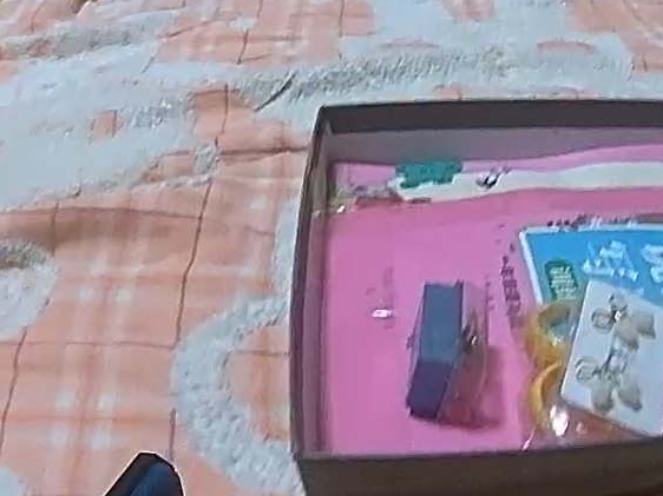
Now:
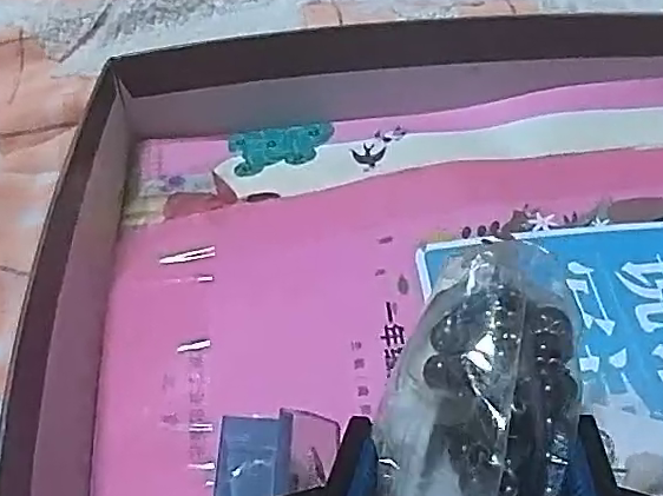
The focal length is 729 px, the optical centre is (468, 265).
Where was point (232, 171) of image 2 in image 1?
[399, 185]
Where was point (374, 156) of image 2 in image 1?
[490, 182]
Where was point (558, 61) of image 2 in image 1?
[608, 130]
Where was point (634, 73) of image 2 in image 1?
[658, 140]
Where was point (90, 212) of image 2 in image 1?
[318, 194]
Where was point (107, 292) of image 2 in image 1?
[325, 244]
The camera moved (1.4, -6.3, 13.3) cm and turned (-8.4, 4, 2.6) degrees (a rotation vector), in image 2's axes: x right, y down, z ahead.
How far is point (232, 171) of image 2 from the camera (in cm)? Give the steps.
Match in image 1: (399, 185)
Lens distortion: too large to triangulate
Estimated depth ~ 23.6 cm
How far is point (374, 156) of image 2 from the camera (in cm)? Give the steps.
Match in image 1: (490, 182)
Lens distortion: small
Without the rotation = (490, 182) rotated by (8.4, -4, -2.6) degrees = (433, 71)
Shift in y = 71 - 156 = -85 px
Pixels from centre = 71 - 265 = -194 px
Depth = (focal length * move down - pixels from centre * move ahead) / shift = (729 * (-6.3) - (-194) * 13.3) / (-85) = (-4592.7 - (-2580.2)) / (-85) = -2012.5 / (-85) = 23.7 cm
